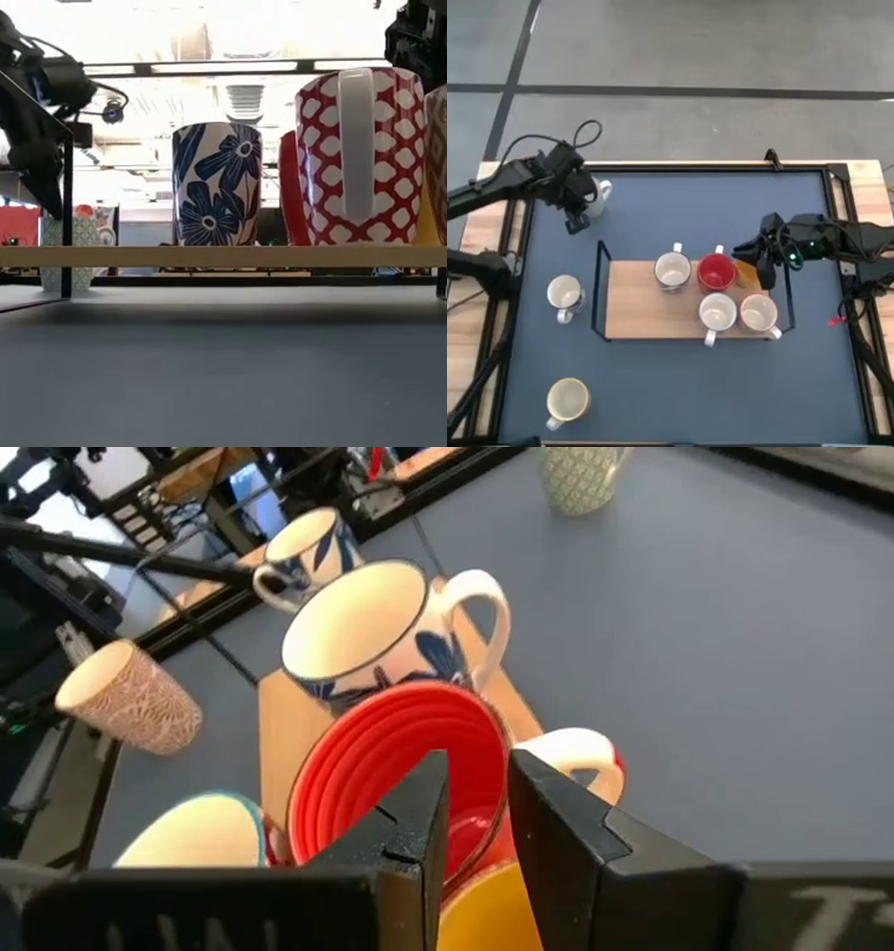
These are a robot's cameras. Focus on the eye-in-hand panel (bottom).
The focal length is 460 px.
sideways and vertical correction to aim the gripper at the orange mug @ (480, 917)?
Left by 0.1 cm, down by 5.1 cm
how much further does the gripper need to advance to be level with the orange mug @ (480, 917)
Approximately 0.6 cm
